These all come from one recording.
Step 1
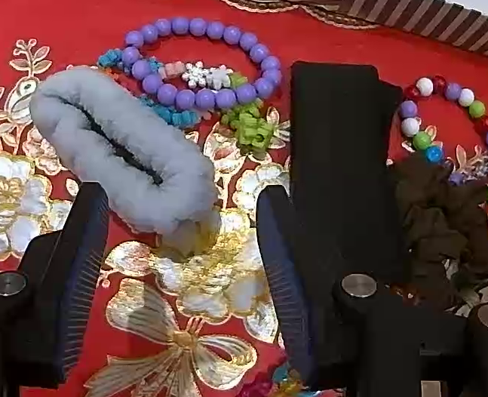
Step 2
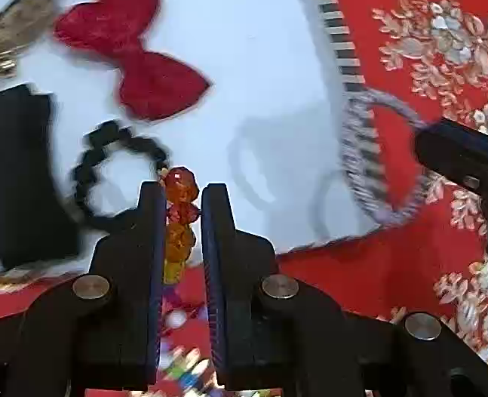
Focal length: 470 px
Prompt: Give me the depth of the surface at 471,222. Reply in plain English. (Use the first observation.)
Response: 20.1 cm or so.

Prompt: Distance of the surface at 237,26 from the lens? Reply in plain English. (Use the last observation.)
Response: About 31.5 cm.

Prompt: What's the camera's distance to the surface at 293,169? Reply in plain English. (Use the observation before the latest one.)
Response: It's 19.6 cm away.

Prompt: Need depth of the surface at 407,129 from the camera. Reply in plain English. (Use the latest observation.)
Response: The camera is 33.6 cm from the surface at 407,129.

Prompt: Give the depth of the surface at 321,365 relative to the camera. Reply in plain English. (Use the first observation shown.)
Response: About 7.6 cm.

